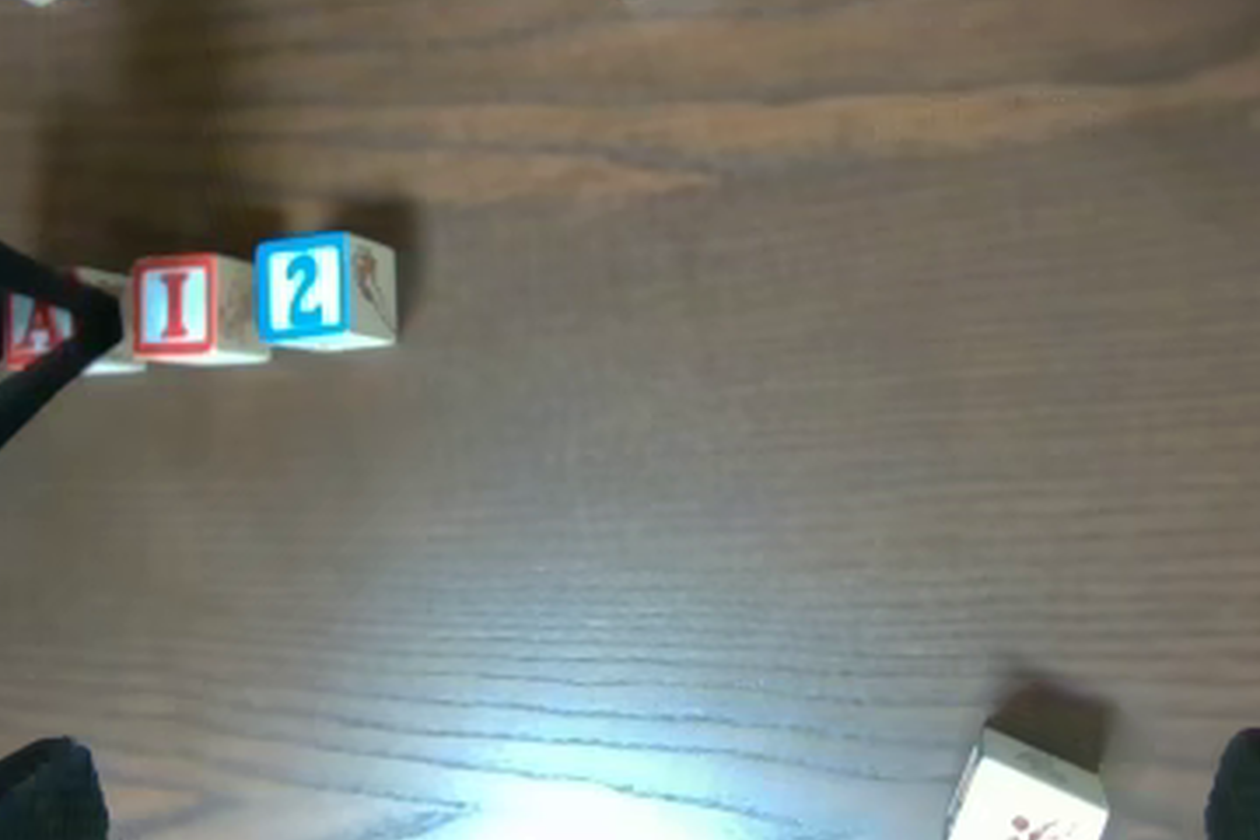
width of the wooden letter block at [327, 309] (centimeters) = 4
